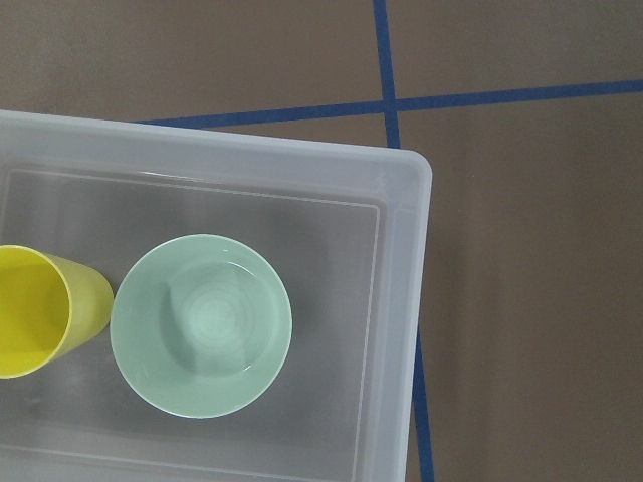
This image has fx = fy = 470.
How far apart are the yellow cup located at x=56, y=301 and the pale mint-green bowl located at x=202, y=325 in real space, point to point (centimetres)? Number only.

11.0

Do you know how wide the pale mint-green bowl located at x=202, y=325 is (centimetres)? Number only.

11.9

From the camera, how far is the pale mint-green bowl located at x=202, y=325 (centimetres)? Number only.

35.3

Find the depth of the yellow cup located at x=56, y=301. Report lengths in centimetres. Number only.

34.9

